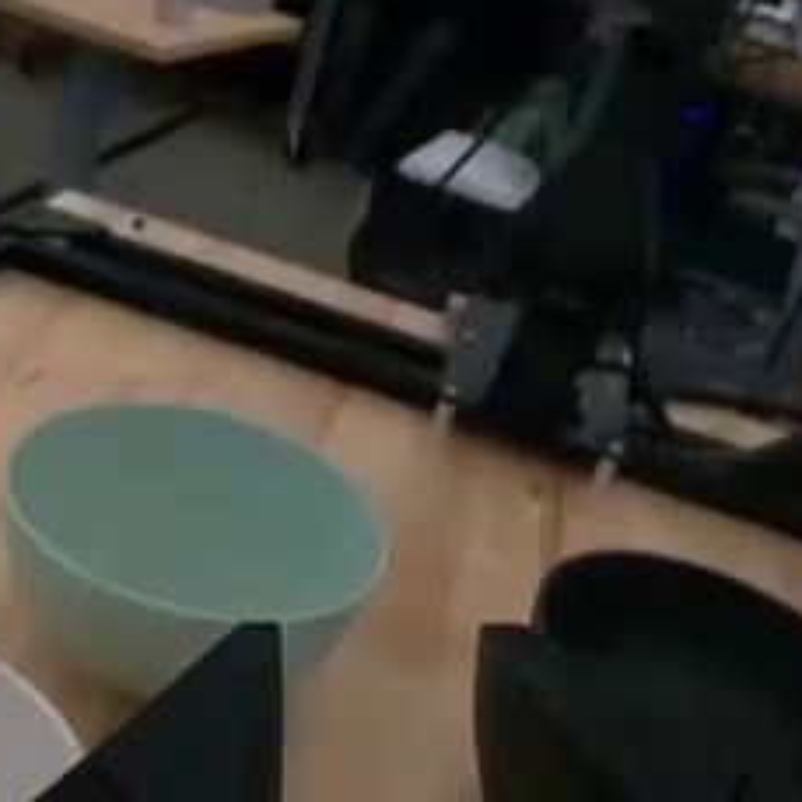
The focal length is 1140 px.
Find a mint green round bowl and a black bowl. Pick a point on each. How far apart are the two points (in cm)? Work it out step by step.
Mint green round bowl: at (190, 530), depth ≈ 49.4 cm
Black bowl: at (733, 677), depth ≈ 48.7 cm
Difference across the image ≈ 24.2 cm
Depth difference = 49.4 - 48.7 = 0.7 cm
Distance = √(difference across the image² + depth difference²) = √(24.2² + 0.7²) = 24.2 cm
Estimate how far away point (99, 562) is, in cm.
47.0
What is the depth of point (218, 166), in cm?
413.9
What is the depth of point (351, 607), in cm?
39.7
